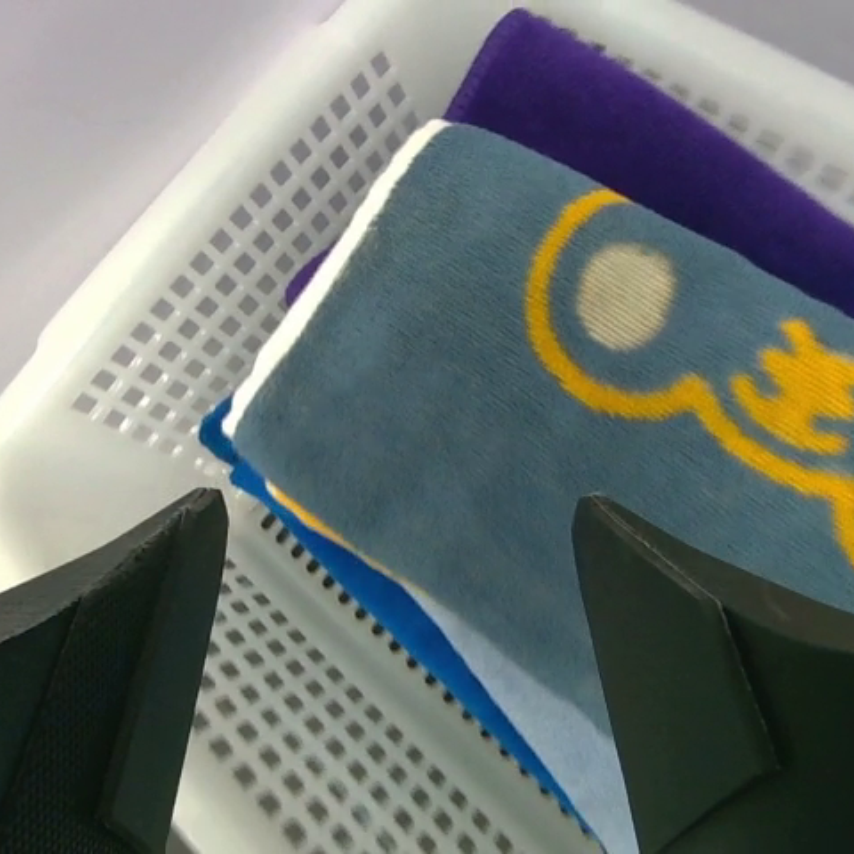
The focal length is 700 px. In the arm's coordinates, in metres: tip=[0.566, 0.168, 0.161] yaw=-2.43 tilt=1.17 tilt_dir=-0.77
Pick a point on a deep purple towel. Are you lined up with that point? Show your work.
Deep purple towel: at (539, 88)
Going straight down, the gripper lands at: (436, 544)
Offset right in the picture ~ 0.036 m
Offset up in the picture ~ 0.139 m
Picture right, in the arm's axes = (cos(yaw), sin(yaw)) = (cos(-2.43), sin(-2.43)) = (-0.757, -0.653)
Picture up, in the arm's axes = (-sin(yaw), cos(yaw)) = (0.653, -0.757)
Move = offset right * picture right + offset up * picture up = 0.036 * (-0.757, -0.653) + 0.139 * (0.653, -0.757) = (0.064, -0.129) m
Target = tip + move = (0.566, 0.168) + (0.064, -0.129) = (0.630, 0.039) m
Length of the move = sqrt(0.064**2 + (-0.129)**2) = 0.144 m
Lined up (within 0.02 m)? 0.144 >= 0.02, so no
